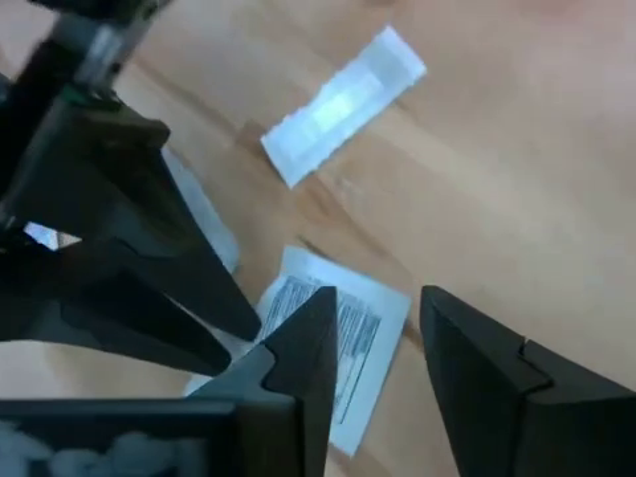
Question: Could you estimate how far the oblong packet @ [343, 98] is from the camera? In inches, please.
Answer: About 5.9 in.

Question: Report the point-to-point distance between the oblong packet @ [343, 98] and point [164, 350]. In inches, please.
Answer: About 4.0 in.

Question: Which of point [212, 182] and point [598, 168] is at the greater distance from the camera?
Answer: Point [212, 182].

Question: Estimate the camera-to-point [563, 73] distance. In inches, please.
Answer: About 4.4 in.

